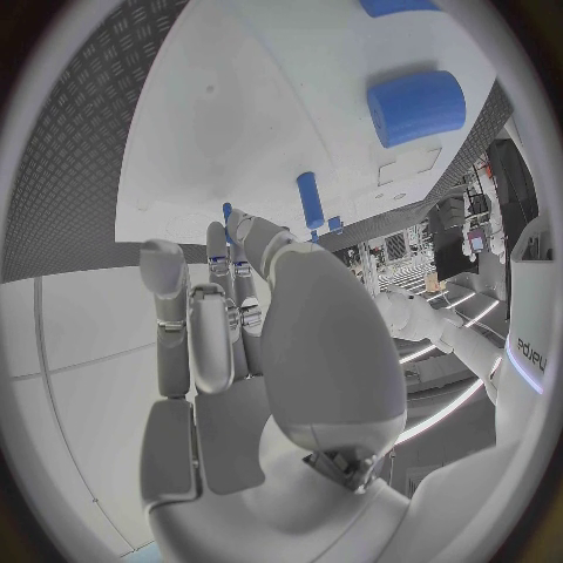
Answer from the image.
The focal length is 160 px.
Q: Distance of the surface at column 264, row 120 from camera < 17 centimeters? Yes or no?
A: yes
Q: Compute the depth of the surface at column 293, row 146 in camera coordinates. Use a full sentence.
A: The camera sees the surface at column 293, row 146 at a depth of 9.4 centimeters.
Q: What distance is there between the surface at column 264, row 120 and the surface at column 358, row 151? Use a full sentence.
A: A straight line from the surface at column 264, row 120 to the surface at column 358, row 151 would be 8.9 centimeters long.
